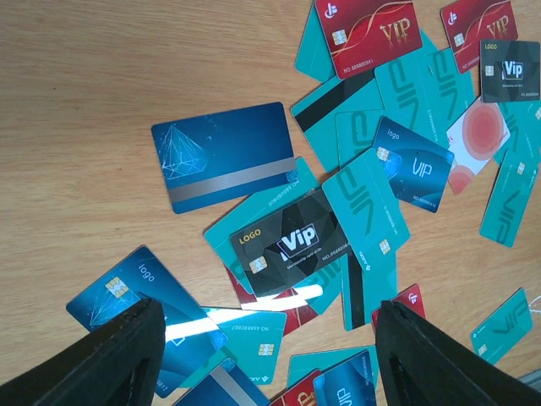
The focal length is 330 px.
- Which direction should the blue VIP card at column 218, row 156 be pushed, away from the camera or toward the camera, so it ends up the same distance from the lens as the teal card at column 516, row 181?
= away from the camera
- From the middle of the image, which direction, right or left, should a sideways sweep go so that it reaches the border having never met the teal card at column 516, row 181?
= left
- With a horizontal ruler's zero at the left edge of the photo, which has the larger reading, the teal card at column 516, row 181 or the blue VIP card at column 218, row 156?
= the teal card
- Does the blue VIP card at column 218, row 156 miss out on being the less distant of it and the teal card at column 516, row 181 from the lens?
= no
